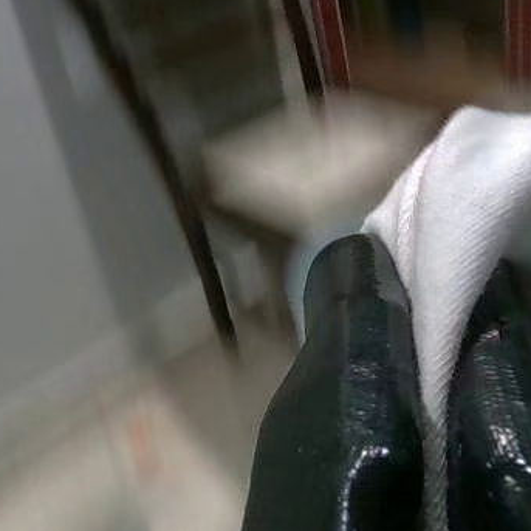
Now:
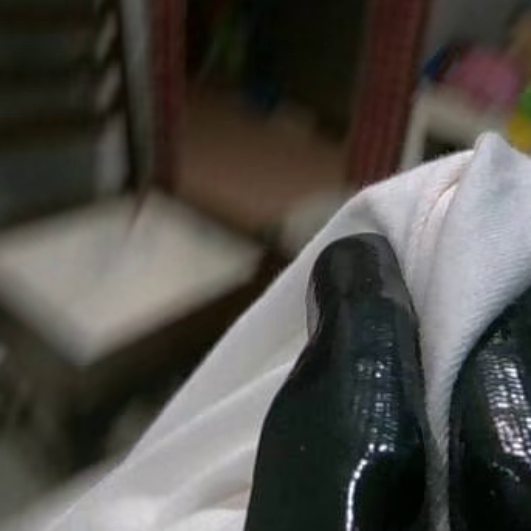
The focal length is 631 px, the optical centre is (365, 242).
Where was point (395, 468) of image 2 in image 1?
on the gripper
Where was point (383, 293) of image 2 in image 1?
on the gripper
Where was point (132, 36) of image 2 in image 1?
out of view
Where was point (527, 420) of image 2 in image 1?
on the gripper
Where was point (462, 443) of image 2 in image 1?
on the gripper
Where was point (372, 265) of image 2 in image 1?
on the gripper
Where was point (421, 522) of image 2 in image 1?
on the gripper
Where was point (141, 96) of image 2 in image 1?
[305, 8]
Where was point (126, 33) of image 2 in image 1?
out of view
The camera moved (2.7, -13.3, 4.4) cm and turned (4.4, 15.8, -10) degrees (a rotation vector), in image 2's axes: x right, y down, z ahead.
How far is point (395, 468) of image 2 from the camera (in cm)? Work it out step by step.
In image 1: it moves with the camera, so can't triangulate
Depth by eye ≈ 5.7 cm
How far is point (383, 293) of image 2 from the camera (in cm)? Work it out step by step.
In image 1: it moves with the camera, so can't triangulate
Depth by eye ≈ 7.2 cm
